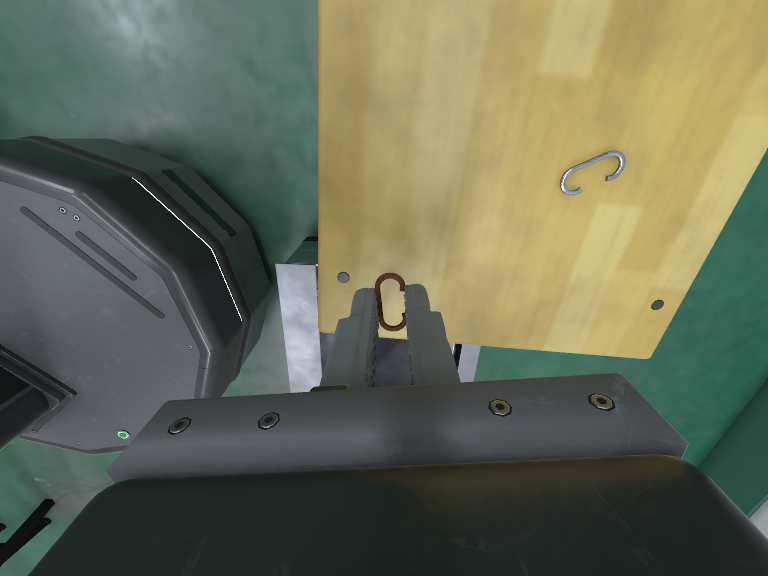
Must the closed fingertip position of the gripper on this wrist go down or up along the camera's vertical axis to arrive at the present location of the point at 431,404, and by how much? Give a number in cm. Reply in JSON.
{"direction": "down", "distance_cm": 1.8}

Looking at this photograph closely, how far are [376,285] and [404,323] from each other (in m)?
0.026

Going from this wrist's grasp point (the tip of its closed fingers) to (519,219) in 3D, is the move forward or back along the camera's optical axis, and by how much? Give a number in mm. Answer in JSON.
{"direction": "forward", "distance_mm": 20}

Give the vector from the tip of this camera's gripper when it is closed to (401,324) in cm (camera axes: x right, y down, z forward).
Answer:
(0.6, 1.2, 0.3)

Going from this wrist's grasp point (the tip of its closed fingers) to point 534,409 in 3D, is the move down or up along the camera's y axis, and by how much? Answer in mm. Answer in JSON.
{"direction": "down", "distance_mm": 17}

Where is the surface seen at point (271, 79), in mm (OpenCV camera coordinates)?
(-191, -355, 536)

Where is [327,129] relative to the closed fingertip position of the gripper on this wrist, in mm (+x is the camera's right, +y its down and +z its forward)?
(-33, -91, 1)

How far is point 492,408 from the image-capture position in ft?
0.219

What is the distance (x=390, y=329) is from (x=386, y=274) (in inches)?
1.26

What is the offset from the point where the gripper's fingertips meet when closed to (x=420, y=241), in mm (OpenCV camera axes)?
(18, -36, 27)

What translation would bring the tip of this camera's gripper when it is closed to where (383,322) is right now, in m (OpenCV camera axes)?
(-0.004, 0.010, 0.003)

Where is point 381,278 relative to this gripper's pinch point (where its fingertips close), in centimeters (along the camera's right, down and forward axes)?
(-0.5, -1.2, -0.8)

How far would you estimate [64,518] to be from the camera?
43.18 inches

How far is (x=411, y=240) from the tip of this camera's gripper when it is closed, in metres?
0.047

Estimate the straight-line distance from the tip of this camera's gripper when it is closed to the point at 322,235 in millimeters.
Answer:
62

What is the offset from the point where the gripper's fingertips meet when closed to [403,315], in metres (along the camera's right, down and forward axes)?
(0.006, 0.007, 0.001)

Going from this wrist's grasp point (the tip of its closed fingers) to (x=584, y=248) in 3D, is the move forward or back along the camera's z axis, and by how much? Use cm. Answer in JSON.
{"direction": "forward", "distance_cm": 2.7}

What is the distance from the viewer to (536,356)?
777mm

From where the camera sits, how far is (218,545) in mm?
48
